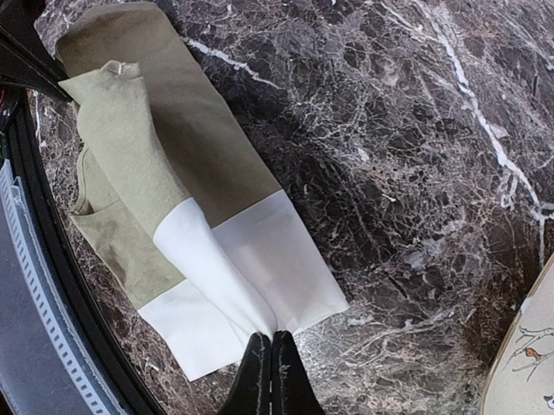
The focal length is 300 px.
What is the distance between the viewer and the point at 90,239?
222 millimetres

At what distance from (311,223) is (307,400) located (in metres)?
0.122

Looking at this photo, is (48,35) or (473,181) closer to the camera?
(473,181)

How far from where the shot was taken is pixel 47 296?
0.862ft

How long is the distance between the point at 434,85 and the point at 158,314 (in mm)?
246

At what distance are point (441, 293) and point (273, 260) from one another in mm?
104

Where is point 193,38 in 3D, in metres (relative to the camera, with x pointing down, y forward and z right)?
(-0.135, 0.206, -0.060)

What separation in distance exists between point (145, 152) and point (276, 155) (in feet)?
0.298

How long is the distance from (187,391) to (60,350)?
0.188m

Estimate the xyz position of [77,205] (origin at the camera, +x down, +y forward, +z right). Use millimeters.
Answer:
(-2, 239, -180)

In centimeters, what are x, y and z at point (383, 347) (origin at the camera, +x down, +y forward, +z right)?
(8.6, 16.1, 7.1)

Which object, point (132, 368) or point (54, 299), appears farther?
point (54, 299)

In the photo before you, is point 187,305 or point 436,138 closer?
point 436,138

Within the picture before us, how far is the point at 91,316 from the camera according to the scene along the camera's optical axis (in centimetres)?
24.2

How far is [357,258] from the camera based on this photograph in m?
0.168

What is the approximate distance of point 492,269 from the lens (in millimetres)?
141

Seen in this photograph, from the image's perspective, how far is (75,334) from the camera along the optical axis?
0.248 metres

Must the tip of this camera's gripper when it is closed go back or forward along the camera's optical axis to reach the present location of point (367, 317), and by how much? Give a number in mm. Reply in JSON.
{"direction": "forward", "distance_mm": 71}

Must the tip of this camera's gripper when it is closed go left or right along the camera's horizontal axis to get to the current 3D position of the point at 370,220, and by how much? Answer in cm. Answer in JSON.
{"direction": "right", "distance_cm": 5.9}

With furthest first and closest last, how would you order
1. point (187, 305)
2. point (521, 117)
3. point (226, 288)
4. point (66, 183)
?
1. point (66, 183)
2. point (187, 305)
3. point (521, 117)
4. point (226, 288)

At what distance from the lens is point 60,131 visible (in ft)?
0.852

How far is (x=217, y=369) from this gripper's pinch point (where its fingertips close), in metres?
0.130

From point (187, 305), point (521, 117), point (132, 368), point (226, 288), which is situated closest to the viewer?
point (226, 288)

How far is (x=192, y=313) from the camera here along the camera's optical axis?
0.197m

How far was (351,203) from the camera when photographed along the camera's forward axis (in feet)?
0.555

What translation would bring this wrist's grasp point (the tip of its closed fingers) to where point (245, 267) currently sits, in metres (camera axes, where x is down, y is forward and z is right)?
(-0.016, 0.083, -0.015)

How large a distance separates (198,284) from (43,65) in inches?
6.38
